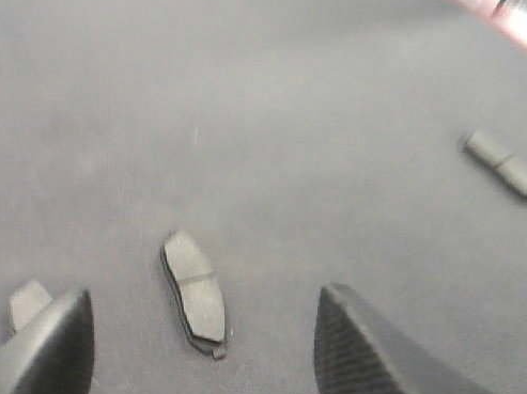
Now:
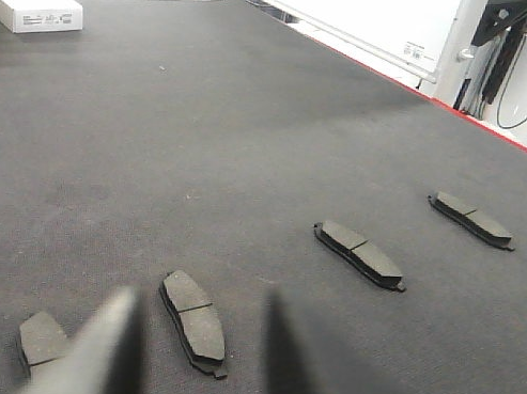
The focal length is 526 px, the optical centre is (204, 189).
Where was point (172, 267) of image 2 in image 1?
[174, 225]
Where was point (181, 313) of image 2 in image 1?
[180, 285]
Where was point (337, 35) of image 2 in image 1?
out of view
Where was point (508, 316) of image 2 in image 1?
[526, 288]
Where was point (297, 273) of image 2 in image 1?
[308, 234]
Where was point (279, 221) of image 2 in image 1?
[293, 168]
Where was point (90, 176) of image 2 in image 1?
[89, 108]
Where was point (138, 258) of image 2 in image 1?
[138, 214]
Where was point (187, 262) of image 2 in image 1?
[191, 218]
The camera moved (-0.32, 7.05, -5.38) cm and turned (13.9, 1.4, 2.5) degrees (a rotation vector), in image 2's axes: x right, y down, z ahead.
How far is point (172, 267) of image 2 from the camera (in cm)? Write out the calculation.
Same point in image 1: (174, 225)
Lens distortion: small
Without the rotation = (174, 225) rotated by (-13.9, -1.4, -2.5) degrees = (164, 360)
Shift in y = 360 - 267 = 93 px
Pixels from centre = 360 - 189 = 171 px
Depth = (focal length * move down - pixels from centre * move ahead) / shift = (526 * 7.05 - 171 * (-5.38)) / 93 = (3708.3 - (-919.98)) / 93 = 4628.28 / 93 = 49.8 cm
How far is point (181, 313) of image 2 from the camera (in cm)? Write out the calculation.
Same point in image 1: (180, 285)
Lens distortion: small
Without the rotation = (180, 285) rotated by (-13.9, -1.4, -2.5) degrees = (172, 427)
Shift in y = 427 - 313 = 114 px
Pixels from centre = 427 - 189 = 238 px
Depth = (focal length * move down - pixels from centre * move ahead) / shift = (526 * 7.05 - 238 * (-5.38)) / 114 = (3708.3 - (-1280.44)) / 114 = 4988.74 / 114 = 43.8 cm
